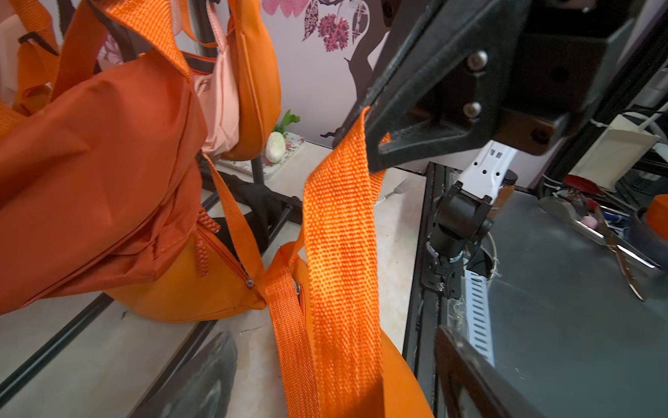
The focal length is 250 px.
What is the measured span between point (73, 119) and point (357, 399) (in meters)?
0.210

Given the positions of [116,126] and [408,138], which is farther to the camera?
[116,126]

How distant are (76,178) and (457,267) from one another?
0.530 m

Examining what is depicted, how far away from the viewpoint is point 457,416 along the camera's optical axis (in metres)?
0.083

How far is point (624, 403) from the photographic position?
365mm

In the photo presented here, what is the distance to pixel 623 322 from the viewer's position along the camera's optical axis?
0.453m

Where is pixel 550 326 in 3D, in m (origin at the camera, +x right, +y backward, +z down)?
(0.370, -0.435, 0.188)

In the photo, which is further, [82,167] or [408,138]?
[82,167]

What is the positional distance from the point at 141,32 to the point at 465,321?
0.513m

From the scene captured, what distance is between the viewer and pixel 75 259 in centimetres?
15.9

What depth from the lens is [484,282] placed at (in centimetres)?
48.0

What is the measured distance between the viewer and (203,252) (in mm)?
325

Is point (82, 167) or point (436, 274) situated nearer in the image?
point (82, 167)

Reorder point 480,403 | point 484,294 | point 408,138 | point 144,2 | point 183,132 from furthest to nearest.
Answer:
point 484,294 → point 183,132 → point 144,2 → point 408,138 → point 480,403

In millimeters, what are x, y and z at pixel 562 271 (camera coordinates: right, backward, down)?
(470, -521, 120)

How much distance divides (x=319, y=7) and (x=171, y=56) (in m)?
0.619

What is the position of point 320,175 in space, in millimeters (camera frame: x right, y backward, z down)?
(-5, -90, -12)

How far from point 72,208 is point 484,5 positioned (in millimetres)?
241

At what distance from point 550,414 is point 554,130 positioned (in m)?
0.423

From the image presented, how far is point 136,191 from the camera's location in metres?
0.172

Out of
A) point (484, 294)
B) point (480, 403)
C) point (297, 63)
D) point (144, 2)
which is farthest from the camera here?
point (297, 63)

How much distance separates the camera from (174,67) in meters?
0.175

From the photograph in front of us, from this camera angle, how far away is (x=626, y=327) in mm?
448
